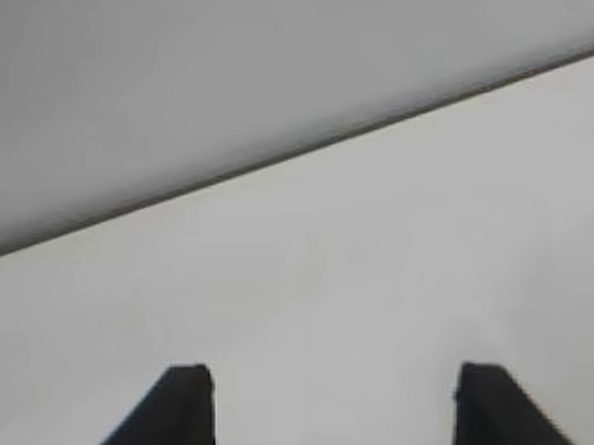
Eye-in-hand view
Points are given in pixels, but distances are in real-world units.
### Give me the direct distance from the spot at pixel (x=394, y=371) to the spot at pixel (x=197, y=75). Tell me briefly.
Close to 110 mm.

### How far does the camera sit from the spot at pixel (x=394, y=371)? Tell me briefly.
It's roughly 297 mm from the lens.

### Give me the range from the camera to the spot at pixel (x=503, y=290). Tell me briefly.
Its depth is about 311 mm.

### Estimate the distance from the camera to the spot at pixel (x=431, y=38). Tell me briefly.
Somewhere near 330 mm.

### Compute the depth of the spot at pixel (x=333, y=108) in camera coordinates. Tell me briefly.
Its depth is about 345 mm.

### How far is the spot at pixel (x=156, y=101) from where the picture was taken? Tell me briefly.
It's roughly 301 mm from the lens.

